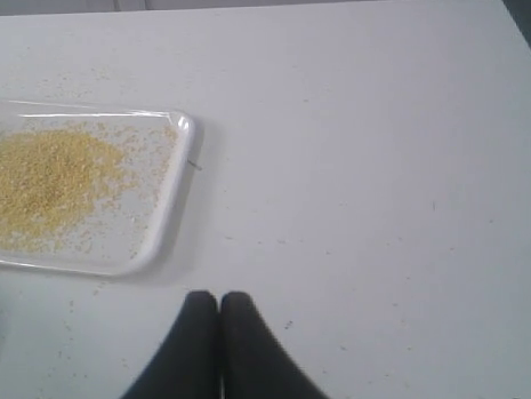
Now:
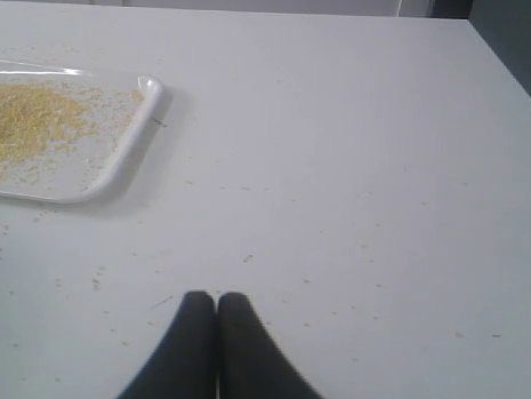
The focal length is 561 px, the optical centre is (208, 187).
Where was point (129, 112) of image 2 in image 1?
[165, 155]
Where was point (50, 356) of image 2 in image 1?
out of view
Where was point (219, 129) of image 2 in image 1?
[252, 170]
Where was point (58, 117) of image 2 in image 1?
[100, 168]
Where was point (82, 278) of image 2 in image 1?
[144, 356]
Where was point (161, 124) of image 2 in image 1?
[196, 166]
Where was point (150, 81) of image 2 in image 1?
[182, 118]
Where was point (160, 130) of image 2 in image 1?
[196, 175]
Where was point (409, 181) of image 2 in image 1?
[437, 221]
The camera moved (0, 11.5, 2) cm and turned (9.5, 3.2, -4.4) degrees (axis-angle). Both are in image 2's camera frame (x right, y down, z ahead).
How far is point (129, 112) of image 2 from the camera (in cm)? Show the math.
Match in image 1: (165, 155)
Lens distortion: small
Without the rotation = (165, 155) rotated by (-9.5, -3.2, 4.4) degrees = (132, 244)
Shift in y = 244 - 112 = 132 px
Pixels from centre = 244 - 187 = 57 px
Depth = (focal length × move down - pixels from centre × move ahead) / shift = (561 × 11.5 - 57 × 2) / 132 = (6451.5 - 114) / 132 = 6337.5 / 132 = 48.0 cm
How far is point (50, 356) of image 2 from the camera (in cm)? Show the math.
Match in image 1: out of view, so can't triangulate
Depth by eye ≈ 28.7 cm
